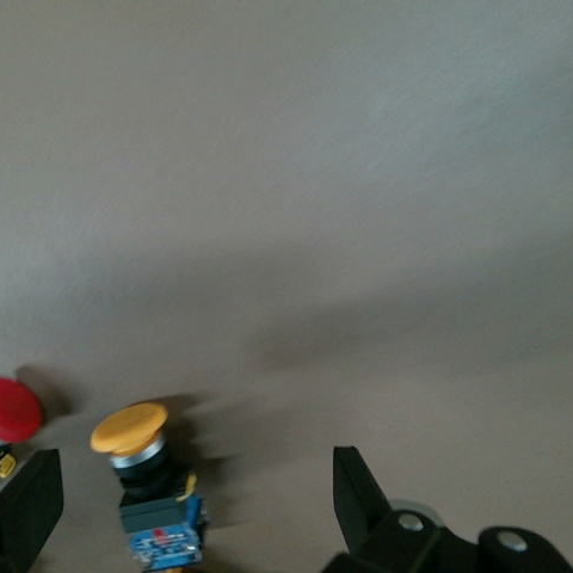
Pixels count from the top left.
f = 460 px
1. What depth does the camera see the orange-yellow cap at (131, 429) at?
From the lens, the orange-yellow cap at (131, 429) is about 22.4cm away.
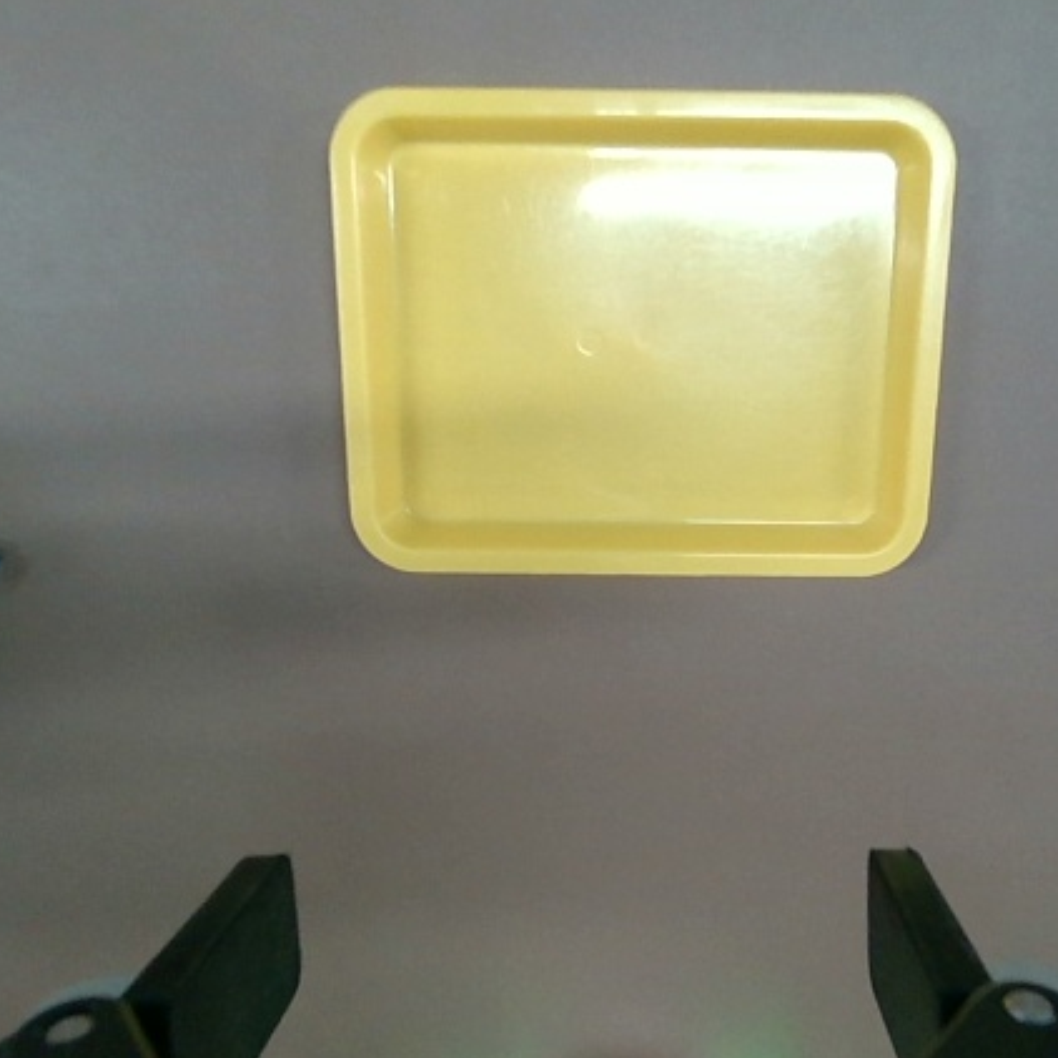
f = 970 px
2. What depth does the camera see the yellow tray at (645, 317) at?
From the lens, the yellow tray at (645, 317) is about 55.9cm away.
